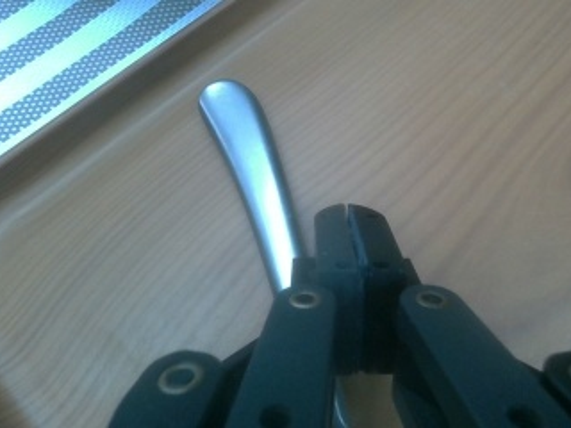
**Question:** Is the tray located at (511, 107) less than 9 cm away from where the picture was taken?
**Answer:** No

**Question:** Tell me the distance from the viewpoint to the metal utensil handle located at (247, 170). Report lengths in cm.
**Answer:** About 10.7 cm

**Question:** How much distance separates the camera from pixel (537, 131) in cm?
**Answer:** About 12.3 cm

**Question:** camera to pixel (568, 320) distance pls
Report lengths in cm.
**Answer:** About 10.4 cm

